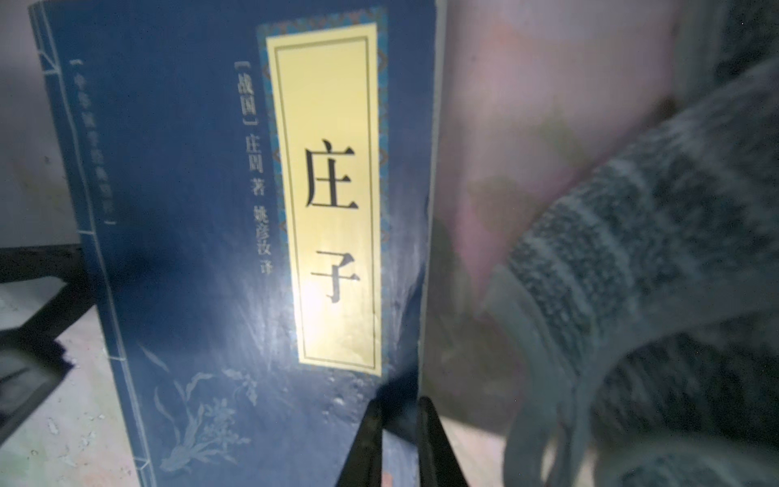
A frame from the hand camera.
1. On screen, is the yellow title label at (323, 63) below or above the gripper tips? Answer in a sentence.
The yellow title label at (323, 63) appears above the gripper tips in the picture.
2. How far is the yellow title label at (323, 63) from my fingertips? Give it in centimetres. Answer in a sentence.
The yellow title label at (323, 63) lies roughly 9.9cm from the fingertips.
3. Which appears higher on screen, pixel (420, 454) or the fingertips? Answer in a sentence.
The fingertips are higher in the picture.
